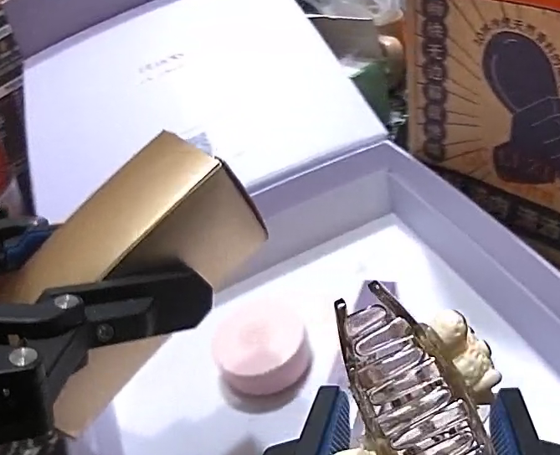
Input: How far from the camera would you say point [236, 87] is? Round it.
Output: That's 33cm.
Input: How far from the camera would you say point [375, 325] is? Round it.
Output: That's 11cm.
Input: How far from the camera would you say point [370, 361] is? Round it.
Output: That's 10cm.
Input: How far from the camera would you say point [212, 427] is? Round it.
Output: That's 25cm.
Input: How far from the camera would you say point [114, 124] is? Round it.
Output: That's 33cm.
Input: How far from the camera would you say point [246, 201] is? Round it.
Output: That's 16cm.
